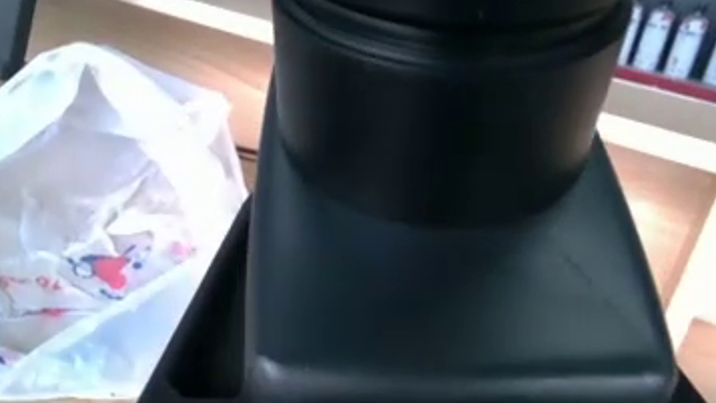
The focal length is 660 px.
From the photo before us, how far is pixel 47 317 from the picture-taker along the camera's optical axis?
43.8 cm

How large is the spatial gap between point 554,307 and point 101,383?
14.00 inches

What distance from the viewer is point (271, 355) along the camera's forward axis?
6.0 centimetres

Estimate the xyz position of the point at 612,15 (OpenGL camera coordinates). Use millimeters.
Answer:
(25, 18, -64)

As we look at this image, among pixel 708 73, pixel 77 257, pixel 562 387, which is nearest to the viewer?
pixel 562 387

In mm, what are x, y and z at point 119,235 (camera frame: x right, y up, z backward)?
(-196, -29, -538)

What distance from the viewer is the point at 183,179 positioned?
51.4 cm

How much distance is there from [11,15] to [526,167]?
584mm

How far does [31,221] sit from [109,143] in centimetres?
9.2

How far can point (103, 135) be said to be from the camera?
1.855 ft

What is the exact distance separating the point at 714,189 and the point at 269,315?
46.2 centimetres

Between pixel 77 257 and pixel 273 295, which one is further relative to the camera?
pixel 77 257

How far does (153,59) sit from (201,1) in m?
0.187

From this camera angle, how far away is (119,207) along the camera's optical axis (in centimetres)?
57.3

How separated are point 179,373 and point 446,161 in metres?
0.045

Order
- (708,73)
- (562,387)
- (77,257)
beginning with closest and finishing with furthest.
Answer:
(562,387)
(77,257)
(708,73)

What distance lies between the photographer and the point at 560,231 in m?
0.071

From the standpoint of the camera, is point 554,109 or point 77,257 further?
point 77,257

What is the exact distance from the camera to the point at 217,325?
0.291ft

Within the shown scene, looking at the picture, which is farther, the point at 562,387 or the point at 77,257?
the point at 77,257

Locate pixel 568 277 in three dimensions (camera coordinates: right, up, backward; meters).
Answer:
(0.022, -0.008, -0.067)

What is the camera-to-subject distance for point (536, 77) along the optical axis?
61mm

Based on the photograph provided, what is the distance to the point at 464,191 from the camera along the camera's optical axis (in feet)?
0.222
